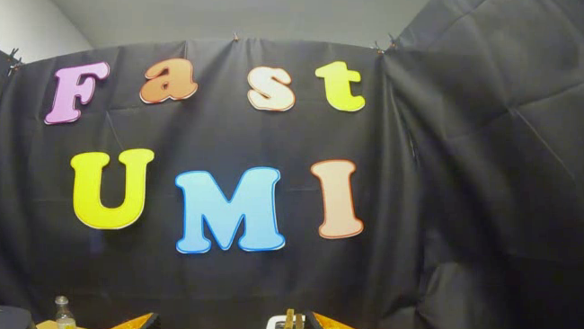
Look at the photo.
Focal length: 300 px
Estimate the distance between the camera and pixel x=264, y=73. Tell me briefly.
113.3 centimeters, roughly.

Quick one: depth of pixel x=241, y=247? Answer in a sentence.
I'd estimate 86.2 centimeters.

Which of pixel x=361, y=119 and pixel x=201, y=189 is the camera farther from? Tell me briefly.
Farther: pixel x=361, y=119

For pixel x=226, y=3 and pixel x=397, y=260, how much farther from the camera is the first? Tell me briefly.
132.3 centimeters more distance.

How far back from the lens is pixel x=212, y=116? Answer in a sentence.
I'd say 100.6 centimeters.

